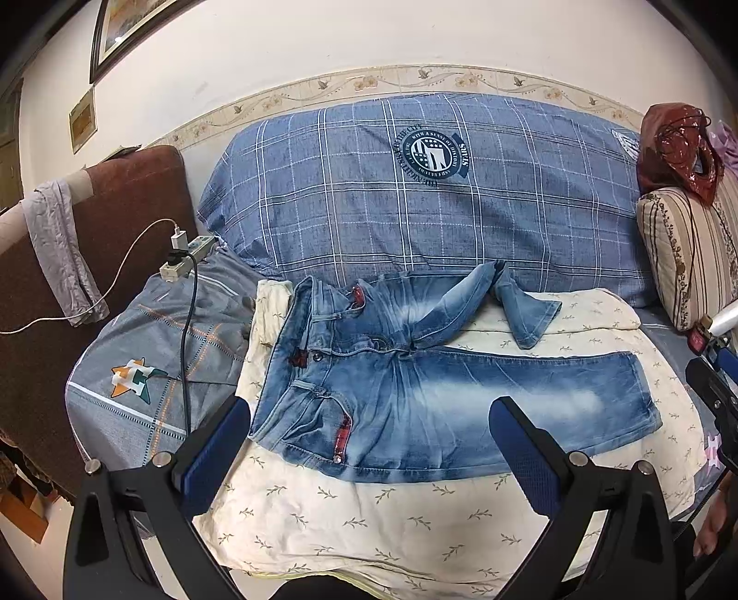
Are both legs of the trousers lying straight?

No, one is folded over

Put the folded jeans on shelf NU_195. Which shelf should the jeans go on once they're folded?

NU_195

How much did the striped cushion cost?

Can't tell from the photo

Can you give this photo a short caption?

Jeans laid out on a covered sofa

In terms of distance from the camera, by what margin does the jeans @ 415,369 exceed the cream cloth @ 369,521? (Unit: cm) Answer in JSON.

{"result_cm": 16.9}

